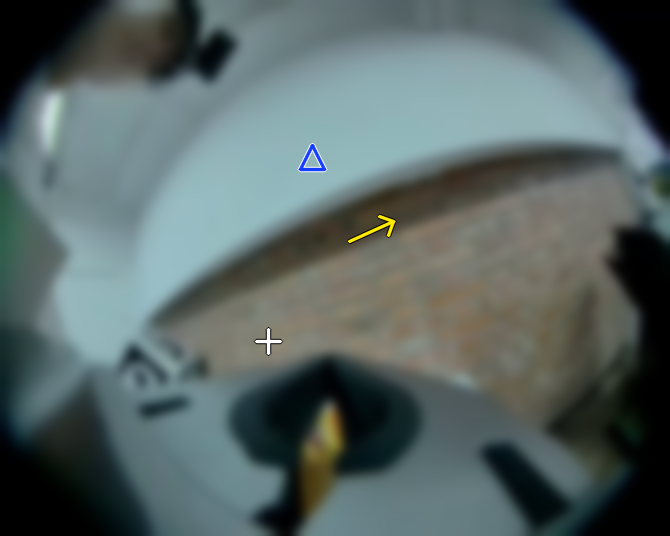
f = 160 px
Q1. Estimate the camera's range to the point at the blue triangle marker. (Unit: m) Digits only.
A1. 0.453

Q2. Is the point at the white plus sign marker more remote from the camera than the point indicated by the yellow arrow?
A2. yep

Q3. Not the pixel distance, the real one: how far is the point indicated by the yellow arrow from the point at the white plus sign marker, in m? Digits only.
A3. 0.683

